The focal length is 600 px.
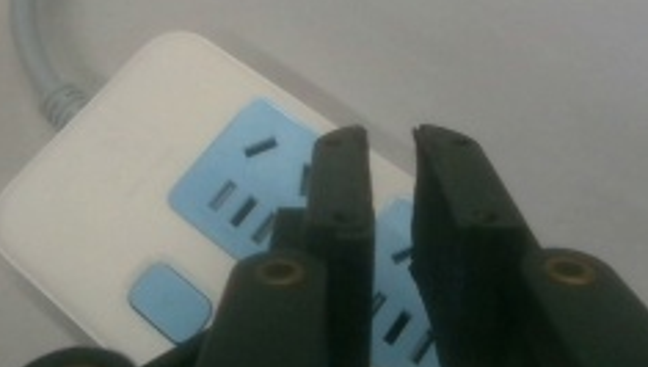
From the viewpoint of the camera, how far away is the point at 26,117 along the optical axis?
177 mm

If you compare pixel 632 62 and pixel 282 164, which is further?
pixel 632 62

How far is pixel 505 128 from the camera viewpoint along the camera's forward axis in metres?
0.170

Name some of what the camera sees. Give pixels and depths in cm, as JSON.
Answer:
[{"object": "power strip", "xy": [169, 219], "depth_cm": 13.7}]

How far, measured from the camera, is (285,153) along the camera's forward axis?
5.50 inches

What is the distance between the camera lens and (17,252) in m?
0.137

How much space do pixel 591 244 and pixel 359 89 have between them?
7.6 centimetres

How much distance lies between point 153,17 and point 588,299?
0.159m

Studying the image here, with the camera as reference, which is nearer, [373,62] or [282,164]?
[282,164]

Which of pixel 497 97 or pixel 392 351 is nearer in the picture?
pixel 392 351

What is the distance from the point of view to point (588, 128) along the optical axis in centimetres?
16.9

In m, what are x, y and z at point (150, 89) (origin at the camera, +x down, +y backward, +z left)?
(-0.023, -0.147, 0.043)

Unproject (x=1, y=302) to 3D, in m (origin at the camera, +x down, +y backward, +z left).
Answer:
(0.031, -0.161, 0.084)

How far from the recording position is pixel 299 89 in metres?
0.176

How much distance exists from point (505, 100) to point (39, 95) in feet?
0.427

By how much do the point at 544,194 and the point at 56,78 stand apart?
5.42 inches

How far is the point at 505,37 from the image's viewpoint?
178mm

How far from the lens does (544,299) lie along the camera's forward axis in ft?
0.215
